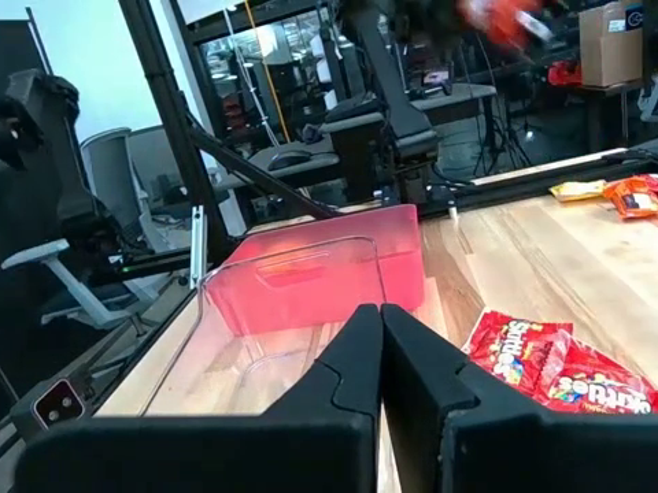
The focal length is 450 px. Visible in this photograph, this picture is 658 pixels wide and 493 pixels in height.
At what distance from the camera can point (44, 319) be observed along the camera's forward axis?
1.842 m

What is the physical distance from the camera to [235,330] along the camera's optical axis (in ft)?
1.665

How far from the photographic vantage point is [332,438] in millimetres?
35

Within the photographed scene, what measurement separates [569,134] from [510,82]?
61.0 cm

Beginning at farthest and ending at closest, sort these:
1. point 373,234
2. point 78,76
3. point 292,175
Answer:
point 78,76 → point 292,175 → point 373,234

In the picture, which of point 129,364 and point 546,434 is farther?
point 129,364

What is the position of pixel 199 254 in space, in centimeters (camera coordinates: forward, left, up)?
(75.2, 21.6, -1.3)

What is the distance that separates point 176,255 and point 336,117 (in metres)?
0.600

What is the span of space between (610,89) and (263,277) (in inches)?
91.20

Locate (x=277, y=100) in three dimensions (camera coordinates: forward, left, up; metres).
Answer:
(3.580, 0.409, 1.171)

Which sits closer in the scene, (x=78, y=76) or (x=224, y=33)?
(x=78, y=76)

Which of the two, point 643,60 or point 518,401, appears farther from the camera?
point 643,60

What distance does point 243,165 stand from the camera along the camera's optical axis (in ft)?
2.470

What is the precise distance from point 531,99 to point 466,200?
3061 millimetres

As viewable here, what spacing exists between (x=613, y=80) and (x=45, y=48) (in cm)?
288.2

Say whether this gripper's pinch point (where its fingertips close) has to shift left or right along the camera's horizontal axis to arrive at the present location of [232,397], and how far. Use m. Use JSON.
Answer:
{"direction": "left", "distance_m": 0.104}

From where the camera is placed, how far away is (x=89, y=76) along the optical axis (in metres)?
2.696

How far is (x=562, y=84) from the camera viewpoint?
2.532m

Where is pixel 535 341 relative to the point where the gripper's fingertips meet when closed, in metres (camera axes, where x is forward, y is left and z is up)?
(0.219, -0.141, -0.053)

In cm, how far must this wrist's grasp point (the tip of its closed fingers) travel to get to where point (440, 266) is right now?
47.7

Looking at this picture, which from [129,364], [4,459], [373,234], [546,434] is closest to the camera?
[546,434]

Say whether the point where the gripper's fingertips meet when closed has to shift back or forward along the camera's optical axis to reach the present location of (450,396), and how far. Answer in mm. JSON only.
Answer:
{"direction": "back", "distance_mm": 47}

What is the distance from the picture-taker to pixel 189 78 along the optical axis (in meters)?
3.632

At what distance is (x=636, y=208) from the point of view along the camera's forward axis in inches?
21.24

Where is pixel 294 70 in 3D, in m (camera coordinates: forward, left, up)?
(3.510, 0.273, 1.389)

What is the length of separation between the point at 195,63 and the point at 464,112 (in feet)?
10.162

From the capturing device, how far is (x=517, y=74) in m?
3.262
